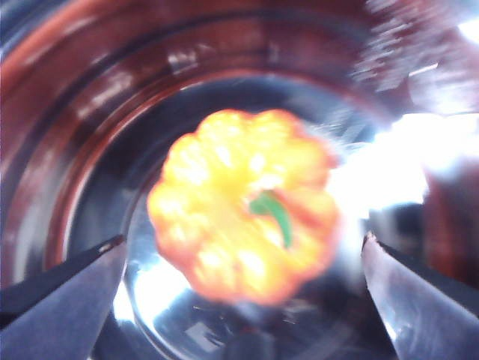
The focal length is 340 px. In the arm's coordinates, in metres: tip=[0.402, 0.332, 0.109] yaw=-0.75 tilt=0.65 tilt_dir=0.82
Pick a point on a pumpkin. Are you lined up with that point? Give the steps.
Pumpkin: pixel (246, 205)
Where the gripper would land, going straight down: (245, 244)
Gap right in the picture ≈ 0.001 m
Gap up in the picture ≈ 0.014 m
Picture right, in the arm's axes = (cos(yaw), sin(yaw)) = (cos(-0.75), sin(-0.75)) = (0.732, -0.682)
Picture up, in the arm's axes = (-sin(yaw), cos(yaw)) = (0.682, 0.732)
Move = gap right × picture right + gap up × picture up = 0.001 × (0.732, -0.682) + 0.014 × (0.682, 0.732) = (0.010, 0.010) m
Goal = tip + move = (0.402, 0.332) + (0.010, 0.010) = (0.412, 0.342) m
Length of the move = √(0.010² + 0.010²) = 0.014 m
Lined up (within 0.02 m)? 0.014 < 0.02, so yes
